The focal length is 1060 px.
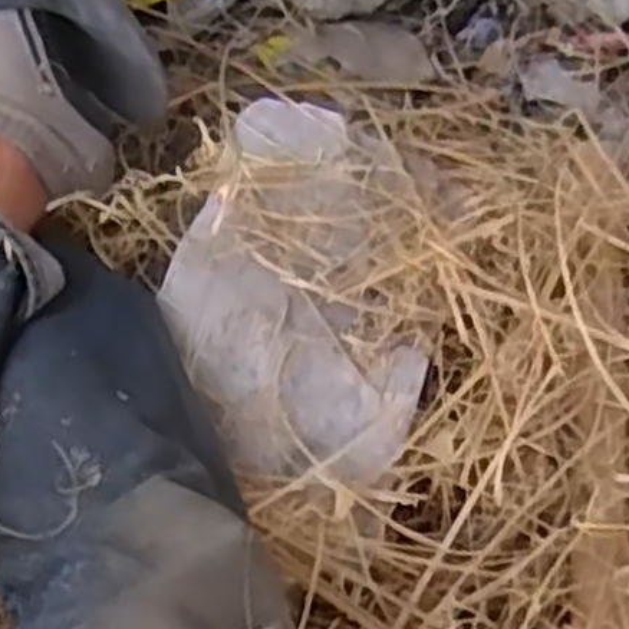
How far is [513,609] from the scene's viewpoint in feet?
2.230

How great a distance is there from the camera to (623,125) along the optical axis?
102.0 centimetres

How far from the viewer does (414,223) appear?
756 millimetres

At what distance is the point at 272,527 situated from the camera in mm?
639

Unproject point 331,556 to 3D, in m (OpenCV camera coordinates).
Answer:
(0.010, 0.148, 0.649)

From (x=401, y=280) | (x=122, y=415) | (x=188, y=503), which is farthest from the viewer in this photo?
(x=401, y=280)

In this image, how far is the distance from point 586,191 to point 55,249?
394mm

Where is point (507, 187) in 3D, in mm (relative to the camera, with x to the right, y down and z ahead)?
(142, -94, 797)

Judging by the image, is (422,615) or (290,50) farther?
(290,50)

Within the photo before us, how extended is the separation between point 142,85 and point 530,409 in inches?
14.45

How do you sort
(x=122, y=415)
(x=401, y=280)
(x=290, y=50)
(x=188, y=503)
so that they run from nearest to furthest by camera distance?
(x=188, y=503) → (x=122, y=415) → (x=401, y=280) → (x=290, y=50)

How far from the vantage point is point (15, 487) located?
57.9cm

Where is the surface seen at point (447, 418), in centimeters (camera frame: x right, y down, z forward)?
(9.0, 7.1, 73.2)

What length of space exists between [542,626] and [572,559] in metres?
0.049

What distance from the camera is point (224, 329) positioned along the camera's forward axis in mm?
735

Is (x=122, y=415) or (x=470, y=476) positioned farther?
(x=470, y=476)

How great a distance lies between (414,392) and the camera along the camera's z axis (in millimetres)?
726

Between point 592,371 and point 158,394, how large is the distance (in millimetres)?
301

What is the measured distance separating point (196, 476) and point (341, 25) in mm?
588

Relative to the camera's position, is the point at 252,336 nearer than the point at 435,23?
Yes

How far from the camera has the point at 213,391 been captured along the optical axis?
2.318ft

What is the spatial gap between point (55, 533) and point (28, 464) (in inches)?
2.38

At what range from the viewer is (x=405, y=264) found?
747 mm
